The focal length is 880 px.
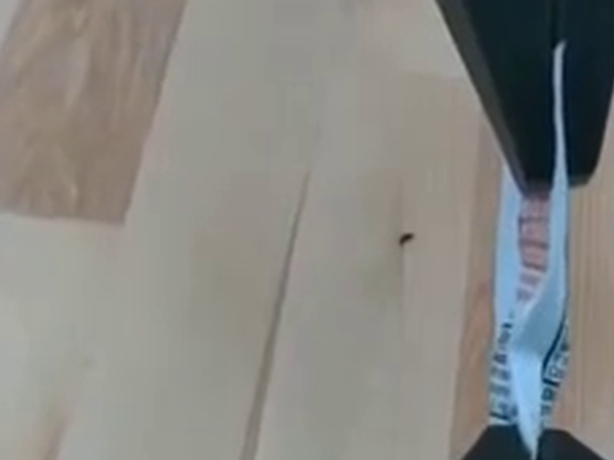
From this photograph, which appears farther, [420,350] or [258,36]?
[258,36]

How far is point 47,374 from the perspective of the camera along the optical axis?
210mm

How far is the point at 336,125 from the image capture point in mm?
237

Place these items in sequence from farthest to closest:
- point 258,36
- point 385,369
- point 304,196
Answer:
point 258,36, point 304,196, point 385,369

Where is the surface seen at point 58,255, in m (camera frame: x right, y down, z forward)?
(-0.059, 0.007, 0.225)

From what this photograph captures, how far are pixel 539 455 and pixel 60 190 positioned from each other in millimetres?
170

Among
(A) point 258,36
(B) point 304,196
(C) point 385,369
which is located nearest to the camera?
(C) point 385,369

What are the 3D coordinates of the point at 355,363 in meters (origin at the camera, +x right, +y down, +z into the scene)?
(0.012, 0.031, 0.204)

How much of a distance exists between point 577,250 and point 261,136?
87mm

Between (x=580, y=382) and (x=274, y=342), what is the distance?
0.073 metres

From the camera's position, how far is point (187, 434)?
200 millimetres

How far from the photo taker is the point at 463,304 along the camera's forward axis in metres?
0.209

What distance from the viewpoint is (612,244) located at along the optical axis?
0.698 ft

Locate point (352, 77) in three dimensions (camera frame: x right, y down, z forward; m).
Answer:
(0.014, -0.041, 0.244)

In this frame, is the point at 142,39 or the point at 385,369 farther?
the point at 142,39

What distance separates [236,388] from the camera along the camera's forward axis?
0.204 metres

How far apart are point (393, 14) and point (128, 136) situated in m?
0.080

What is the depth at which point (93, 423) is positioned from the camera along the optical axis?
203 mm

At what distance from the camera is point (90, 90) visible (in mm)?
249

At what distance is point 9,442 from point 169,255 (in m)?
0.056

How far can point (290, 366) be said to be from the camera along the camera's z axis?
0.673 feet
